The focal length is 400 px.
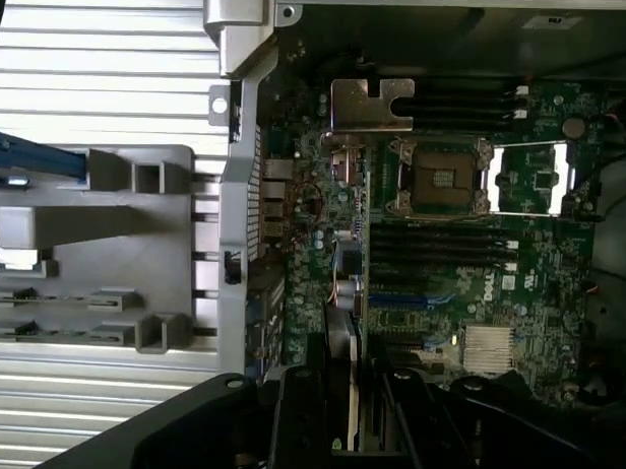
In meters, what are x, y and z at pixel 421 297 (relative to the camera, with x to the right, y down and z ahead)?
(0.102, 0.060, 0.377)

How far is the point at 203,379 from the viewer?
41.7cm

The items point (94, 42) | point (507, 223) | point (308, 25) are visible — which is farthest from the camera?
point (94, 42)

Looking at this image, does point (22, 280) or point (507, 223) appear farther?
point (22, 280)

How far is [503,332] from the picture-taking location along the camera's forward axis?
1.204ft

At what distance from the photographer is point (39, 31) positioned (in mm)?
403

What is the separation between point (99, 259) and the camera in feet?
1.341

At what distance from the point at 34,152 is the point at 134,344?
0.205 metres

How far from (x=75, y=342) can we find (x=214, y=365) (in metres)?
0.146

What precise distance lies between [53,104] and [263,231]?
0.262m

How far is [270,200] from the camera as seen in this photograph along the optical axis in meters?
0.362

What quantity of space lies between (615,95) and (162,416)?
17.16 inches

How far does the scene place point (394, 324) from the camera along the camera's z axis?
38.2 cm

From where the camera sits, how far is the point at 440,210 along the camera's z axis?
36.9 cm

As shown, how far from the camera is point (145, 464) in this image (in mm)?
75

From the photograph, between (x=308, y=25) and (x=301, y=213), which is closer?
(x=308, y=25)

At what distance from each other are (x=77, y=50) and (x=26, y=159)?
169 mm

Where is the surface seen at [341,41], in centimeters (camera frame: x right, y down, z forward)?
(2.1, -14.2, 29.5)

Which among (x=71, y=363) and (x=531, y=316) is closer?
(x=531, y=316)

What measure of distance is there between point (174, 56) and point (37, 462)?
463 millimetres

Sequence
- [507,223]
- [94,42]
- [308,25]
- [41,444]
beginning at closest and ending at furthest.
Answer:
[308,25] < [507,223] < [94,42] < [41,444]

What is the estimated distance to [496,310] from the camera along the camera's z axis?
37.4cm

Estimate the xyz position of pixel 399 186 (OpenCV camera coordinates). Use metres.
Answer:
(0.080, -0.044, 0.368)
